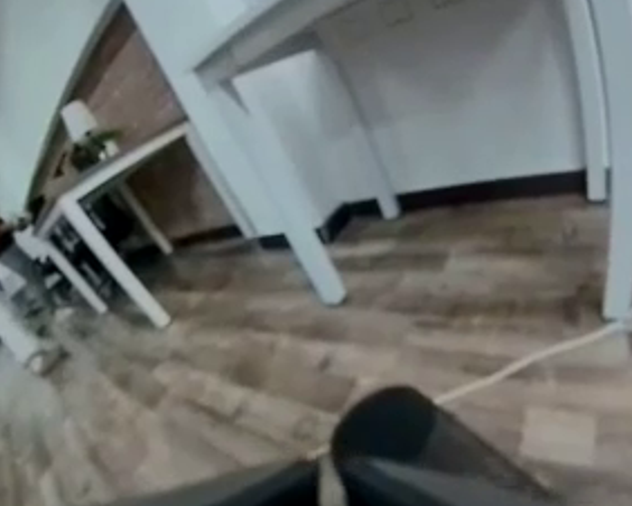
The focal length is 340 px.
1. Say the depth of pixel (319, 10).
20.5 in
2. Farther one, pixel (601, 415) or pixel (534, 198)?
Pixel (534, 198)
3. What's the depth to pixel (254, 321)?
45.6 in
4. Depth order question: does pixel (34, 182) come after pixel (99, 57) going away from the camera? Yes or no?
Yes
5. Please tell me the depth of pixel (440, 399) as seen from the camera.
23.1 in
